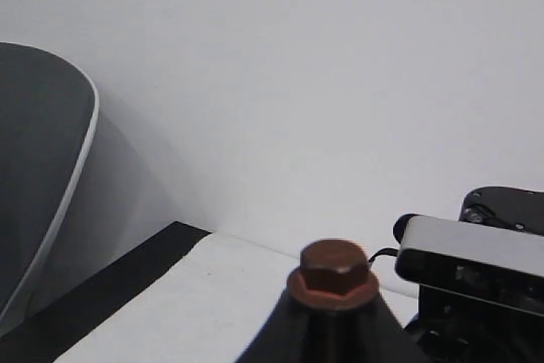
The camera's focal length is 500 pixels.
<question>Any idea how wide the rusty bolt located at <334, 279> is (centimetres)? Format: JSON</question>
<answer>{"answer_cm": 1.7}</answer>
